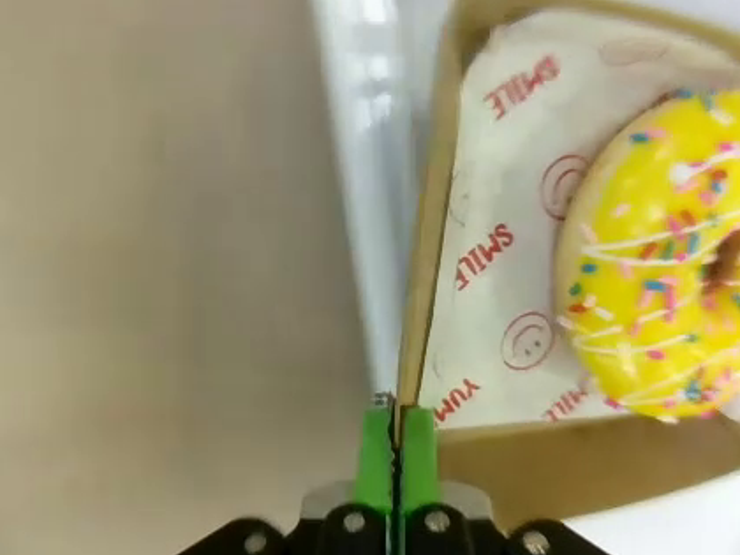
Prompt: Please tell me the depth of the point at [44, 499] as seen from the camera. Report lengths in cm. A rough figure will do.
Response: Approx. 27 cm.

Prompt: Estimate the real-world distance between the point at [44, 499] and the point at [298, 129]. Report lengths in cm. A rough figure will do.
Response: Approx. 21 cm.

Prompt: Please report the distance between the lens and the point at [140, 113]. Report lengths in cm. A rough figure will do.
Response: Approx. 20 cm.

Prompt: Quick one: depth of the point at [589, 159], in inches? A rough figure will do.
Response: Approx. 6 in.

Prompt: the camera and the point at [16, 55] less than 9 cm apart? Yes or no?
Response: No.

